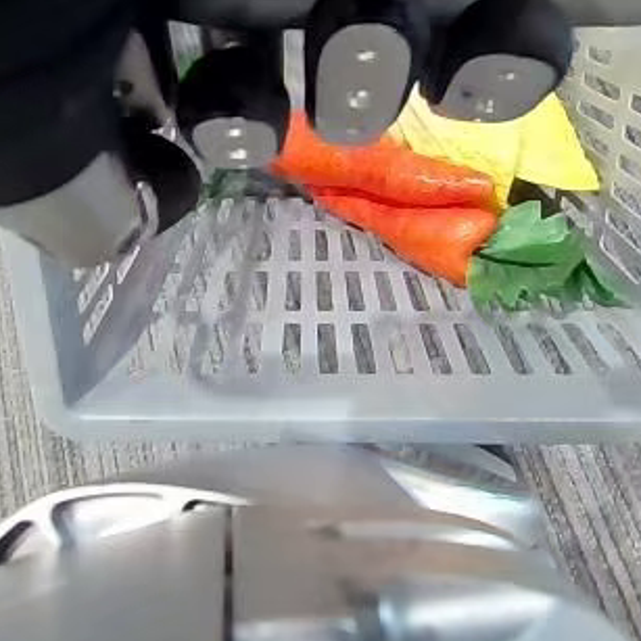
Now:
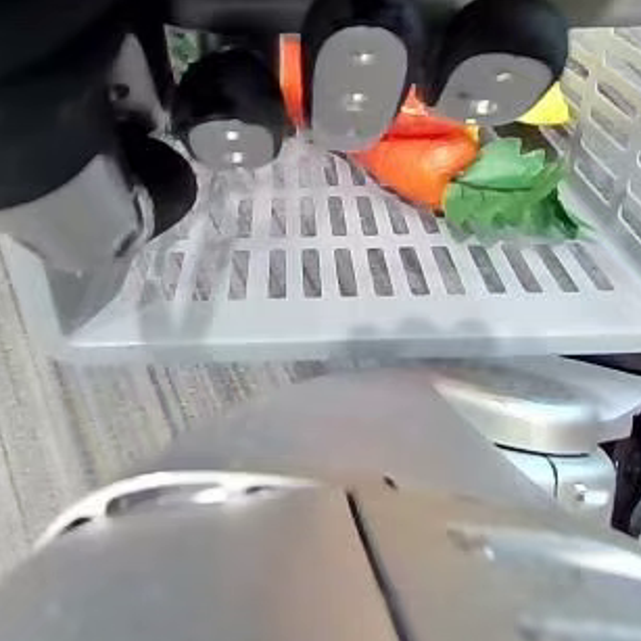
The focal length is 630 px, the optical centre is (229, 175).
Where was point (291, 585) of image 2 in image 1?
out of view
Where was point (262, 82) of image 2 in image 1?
on the gripper
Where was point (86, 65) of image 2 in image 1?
on the gripper
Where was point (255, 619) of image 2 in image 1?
out of view
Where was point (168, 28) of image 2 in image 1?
on the gripper
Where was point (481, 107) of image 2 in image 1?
on the gripper
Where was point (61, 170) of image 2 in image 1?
on the gripper
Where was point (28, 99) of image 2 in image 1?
on the gripper
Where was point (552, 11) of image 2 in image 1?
on the gripper
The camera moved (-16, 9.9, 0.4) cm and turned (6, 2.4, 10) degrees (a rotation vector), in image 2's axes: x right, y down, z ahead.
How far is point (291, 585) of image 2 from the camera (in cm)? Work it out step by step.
Same point in image 1: out of view, so can't triangulate
Depth ≈ 7.0 cm
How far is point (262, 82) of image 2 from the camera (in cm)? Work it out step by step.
Same point in image 1: it moves with the camera, so can't triangulate
Depth ≈ 9.0 cm
